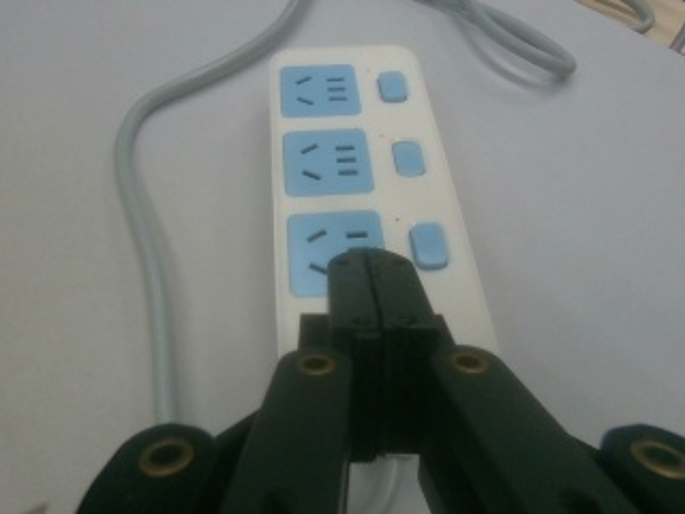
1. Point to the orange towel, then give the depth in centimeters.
I can't spot any orange towel.
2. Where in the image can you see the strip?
(364, 183)
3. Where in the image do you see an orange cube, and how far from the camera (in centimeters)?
I don't see the orange cube anywhere in the frame.
